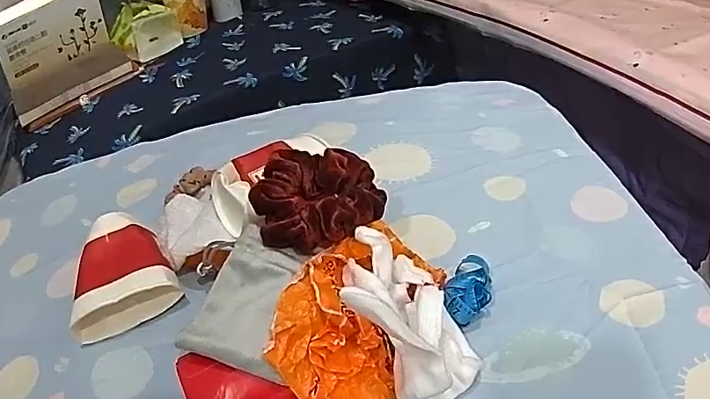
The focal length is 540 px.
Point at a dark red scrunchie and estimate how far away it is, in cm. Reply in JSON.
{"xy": [316, 205], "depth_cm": 32.6}
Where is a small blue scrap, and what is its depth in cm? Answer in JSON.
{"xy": [467, 293], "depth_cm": 33.4}
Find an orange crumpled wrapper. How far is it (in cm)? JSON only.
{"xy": [329, 337], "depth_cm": 28.1}
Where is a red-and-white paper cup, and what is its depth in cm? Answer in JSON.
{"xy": [118, 275], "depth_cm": 33.9}
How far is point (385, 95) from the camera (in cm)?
57.9
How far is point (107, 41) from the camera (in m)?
0.799
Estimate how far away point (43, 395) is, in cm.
31.2
